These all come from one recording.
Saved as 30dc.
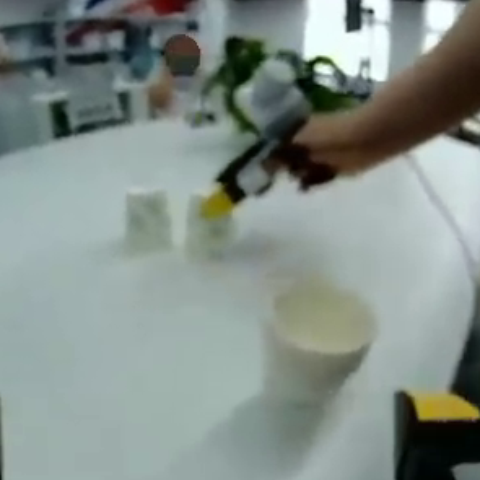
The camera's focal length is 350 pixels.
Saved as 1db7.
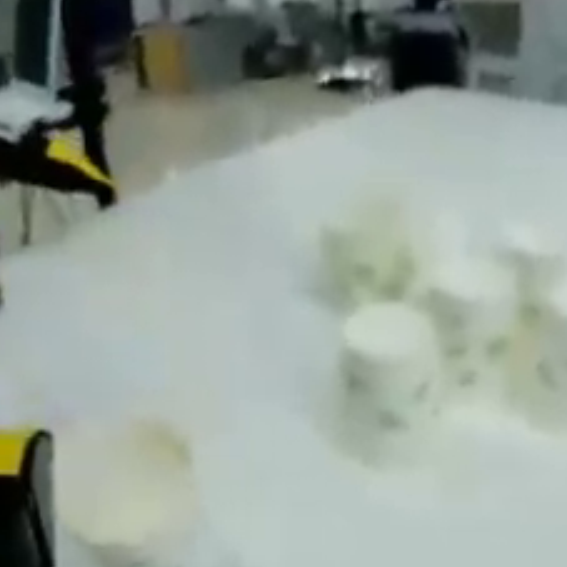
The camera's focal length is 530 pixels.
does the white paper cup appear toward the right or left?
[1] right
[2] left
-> [1] right
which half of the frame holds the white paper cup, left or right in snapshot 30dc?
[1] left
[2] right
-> [1] left
